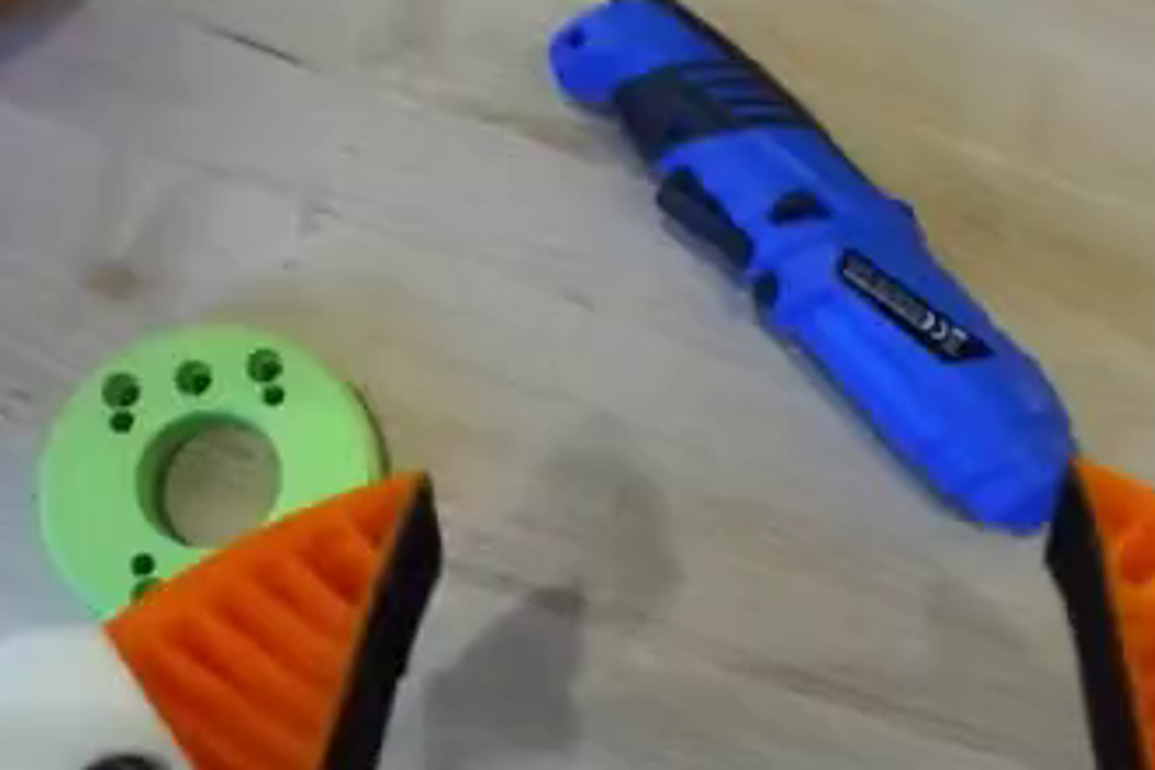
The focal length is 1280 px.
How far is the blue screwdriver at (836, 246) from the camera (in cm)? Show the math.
True size ≈ 5.2 cm
Edges: (761, 319), (890, 196)
Size in pixels = √((890 - 761)² + (319 - 196)²) = 178 px
Depth = focal length · true size / size in pixels = 1280 · 5.2 / 178 = 37.4 cm
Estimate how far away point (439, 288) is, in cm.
39.1
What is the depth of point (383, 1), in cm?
40.8
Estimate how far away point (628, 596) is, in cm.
38.0
